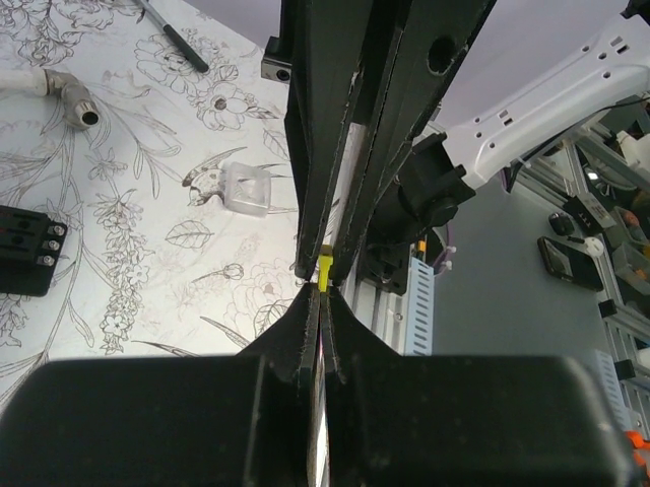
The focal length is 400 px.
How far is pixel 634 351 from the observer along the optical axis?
724mm

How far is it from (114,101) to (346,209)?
17.18 inches

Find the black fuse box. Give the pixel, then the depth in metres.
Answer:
(22, 249), 0.319 metres

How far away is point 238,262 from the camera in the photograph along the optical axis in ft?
1.406

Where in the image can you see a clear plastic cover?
(247, 189)

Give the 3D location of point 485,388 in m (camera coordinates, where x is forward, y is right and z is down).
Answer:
(0.033, 0.013, 0.012)

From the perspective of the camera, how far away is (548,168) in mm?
902

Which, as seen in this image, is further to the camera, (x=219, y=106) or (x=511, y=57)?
(x=511, y=57)

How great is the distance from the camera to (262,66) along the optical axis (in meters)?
0.168

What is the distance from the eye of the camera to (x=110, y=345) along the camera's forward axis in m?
0.333

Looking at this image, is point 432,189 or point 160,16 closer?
point 432,189

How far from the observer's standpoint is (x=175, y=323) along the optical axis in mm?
367

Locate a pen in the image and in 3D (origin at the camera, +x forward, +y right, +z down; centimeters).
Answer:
(172, 35), at (53.5, -20.8, -28.5)

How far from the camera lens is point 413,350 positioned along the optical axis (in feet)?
1.566

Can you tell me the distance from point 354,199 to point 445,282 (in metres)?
0.469

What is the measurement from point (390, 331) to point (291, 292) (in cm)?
13.1

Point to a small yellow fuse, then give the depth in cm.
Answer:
[326,272], 13.6 cm

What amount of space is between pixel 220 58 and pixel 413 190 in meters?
0.352

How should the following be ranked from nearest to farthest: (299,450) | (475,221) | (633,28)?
(299,450) < (633,28) < (475,221)

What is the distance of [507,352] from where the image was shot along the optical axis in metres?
0.558

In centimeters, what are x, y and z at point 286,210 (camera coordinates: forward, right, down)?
(49.6, -4.8, -4.3)
